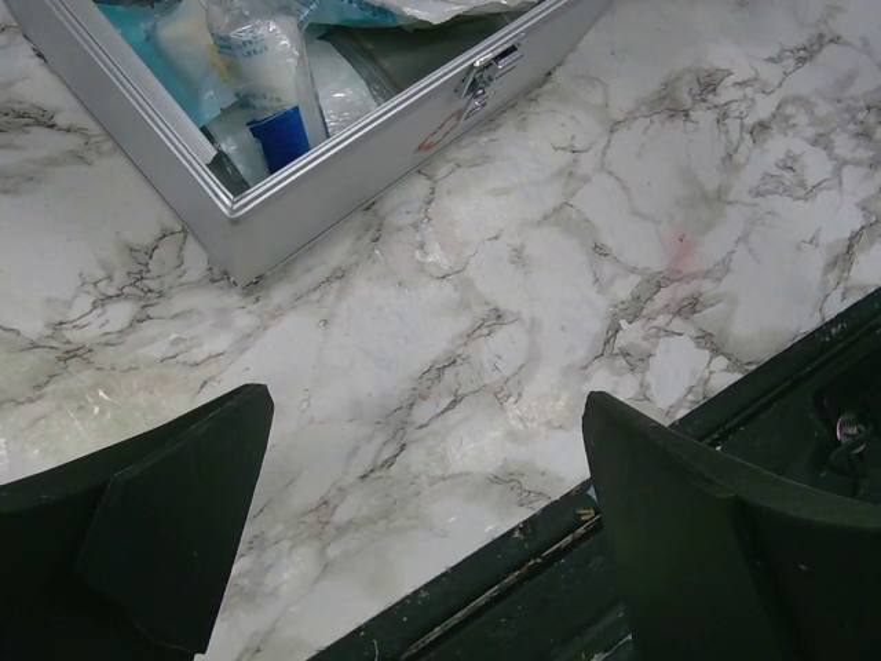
The forward offset of the white bottle near (258, 40) from the gripper's fingertips along the tool axis is 15.2 centimetres.
Along the gripper's pointing direction, the marble near (665, 216) lies ahead of the fingertips by 22.4 centimetres.
